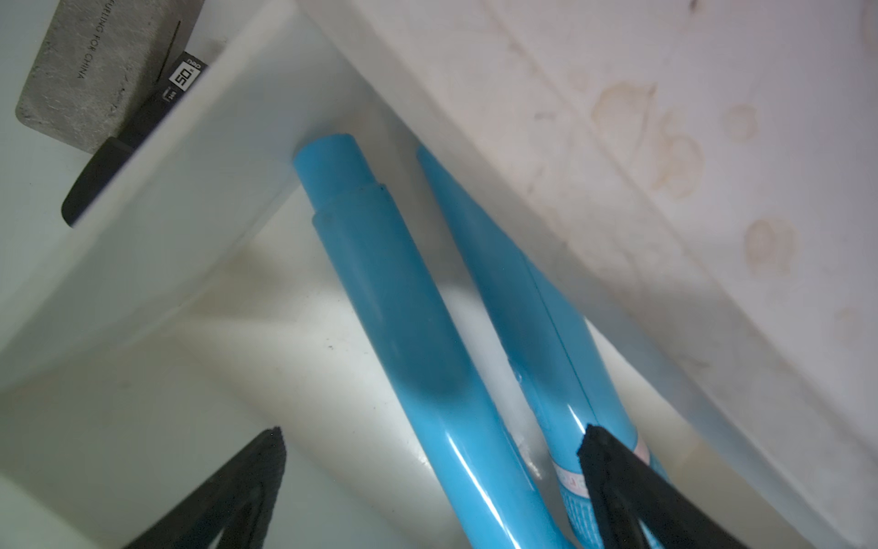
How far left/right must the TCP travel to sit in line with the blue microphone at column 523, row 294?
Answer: right 3.1 centimeters
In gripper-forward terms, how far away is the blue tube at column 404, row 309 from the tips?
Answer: 2.8 centimeters
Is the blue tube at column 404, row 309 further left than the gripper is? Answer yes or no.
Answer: yes
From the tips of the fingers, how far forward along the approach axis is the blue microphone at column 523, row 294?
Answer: 3.1 centimeters
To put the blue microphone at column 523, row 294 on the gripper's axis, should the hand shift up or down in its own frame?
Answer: up
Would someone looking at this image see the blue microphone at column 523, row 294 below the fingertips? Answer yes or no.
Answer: no
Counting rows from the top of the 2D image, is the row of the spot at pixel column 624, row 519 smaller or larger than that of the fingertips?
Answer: larger
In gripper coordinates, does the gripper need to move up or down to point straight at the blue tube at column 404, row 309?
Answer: up
